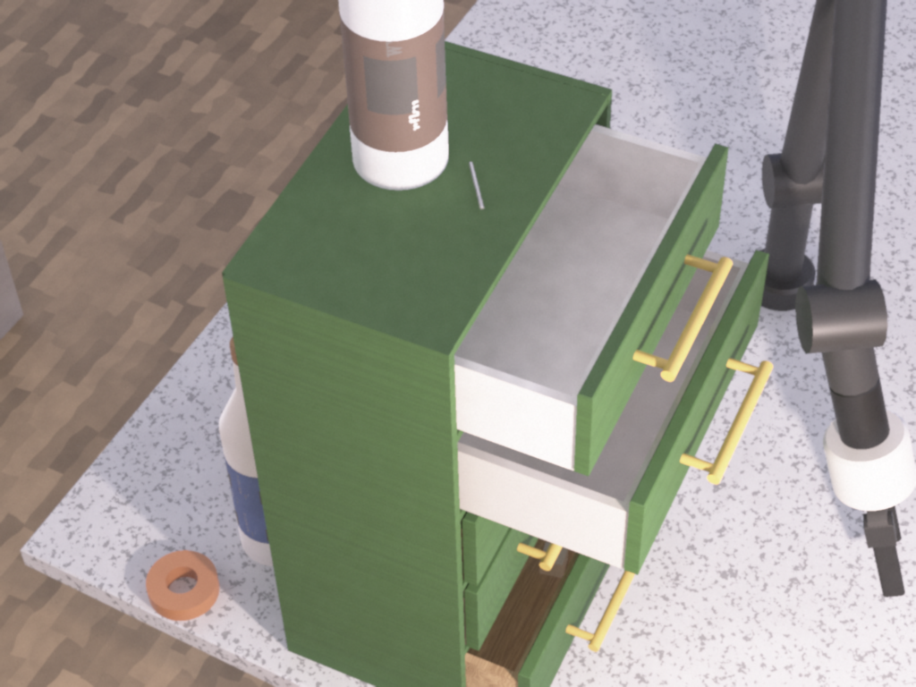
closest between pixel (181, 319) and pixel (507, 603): pixel (507, 603)
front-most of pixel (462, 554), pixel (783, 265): pixel (462, 554)
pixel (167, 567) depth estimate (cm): 182
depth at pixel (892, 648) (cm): 177
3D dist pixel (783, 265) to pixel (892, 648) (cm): 46
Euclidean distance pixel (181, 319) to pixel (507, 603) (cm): 136
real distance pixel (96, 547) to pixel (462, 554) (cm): 50
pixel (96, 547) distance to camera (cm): 186
